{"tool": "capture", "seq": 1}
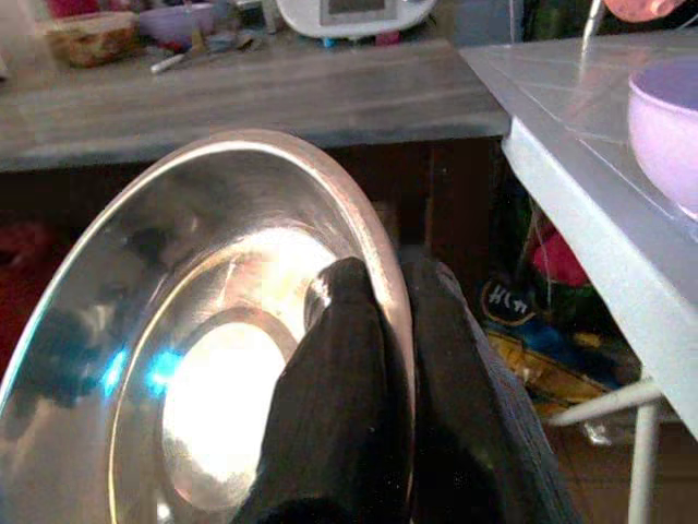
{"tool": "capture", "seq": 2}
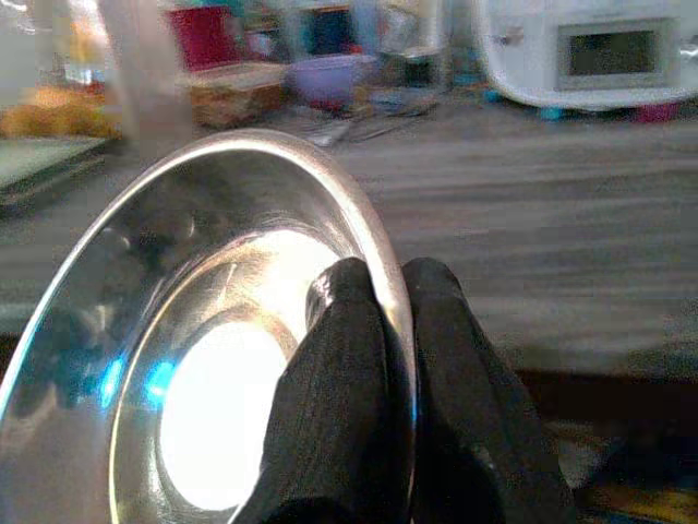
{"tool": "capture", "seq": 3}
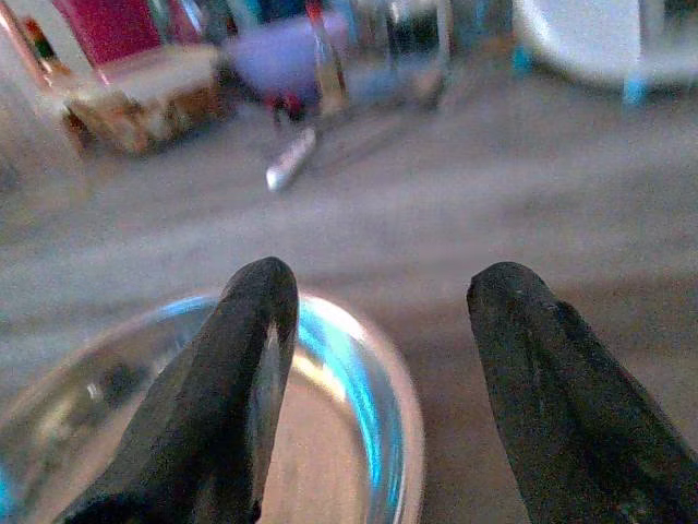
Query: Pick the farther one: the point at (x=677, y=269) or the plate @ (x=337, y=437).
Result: Of the point at (x=677, y=269) and the plate @ (x=337, y=437), the camera is farther from the point at (x=677, y=269).
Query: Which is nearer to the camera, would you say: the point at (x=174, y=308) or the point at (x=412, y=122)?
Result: Weighing the point at (x=174, y=308) against the point at (x=412, y=122) for camera distance, the nearer is the point at (x=174, y=308).
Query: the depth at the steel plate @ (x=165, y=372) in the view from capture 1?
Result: The steel plate @ (x=165, y=372) in the view from capture 1 appears at a camera distance of 16.5 cm.
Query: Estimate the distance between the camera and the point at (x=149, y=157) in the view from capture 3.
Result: Relative to the camera, the point at (x=149, y=157) in the view from capture 3 sits at a depth of 39.5 cm.
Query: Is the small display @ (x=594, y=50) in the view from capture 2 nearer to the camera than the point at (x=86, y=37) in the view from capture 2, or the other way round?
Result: Comparing how far the point at (x=86, y=37) in the view from capture 2 and the small display @ (x=594, y=50) in the view from capture 2 are from the camera, the nearer is the small display @ (x=594, y=50) in the view from capture 2.
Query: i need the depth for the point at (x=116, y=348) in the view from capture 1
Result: The z-distance from the camera to the point at (x=116, y=348) in the view from capture 1 is 16.9 cm.
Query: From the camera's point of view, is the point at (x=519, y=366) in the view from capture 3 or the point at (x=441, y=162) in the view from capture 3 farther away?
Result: Seen from the camera, of the point at (x=441, y=162) in the view from capture 3 and the point at (x=519, y=366) in the view from capture 3 the further one is the point at (x=441, y=162) in the view from capture 3.
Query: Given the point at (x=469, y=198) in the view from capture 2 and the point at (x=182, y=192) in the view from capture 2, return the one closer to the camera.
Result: Depth-wise, of the point at (x=469, y=198) in the view from capture 2 and the point at (x=182, y=192) in the view from capture 2, the nearer is the point at (x=182, y=192) in the view from capture 2.
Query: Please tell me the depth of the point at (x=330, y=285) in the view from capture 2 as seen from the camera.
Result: The camera depth at the point at (x=330, y=285) in the view from capture 2 is 8.5 cm.
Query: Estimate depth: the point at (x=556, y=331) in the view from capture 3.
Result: The camera is separated from the point at (x=556, y=331) in the view from capture 3 by 7.1 cm.
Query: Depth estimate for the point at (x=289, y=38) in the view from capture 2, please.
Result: Along the camera's viewing axis, the point at (x=289, y=38) in the view from capture 2 is 77.2 cm out.
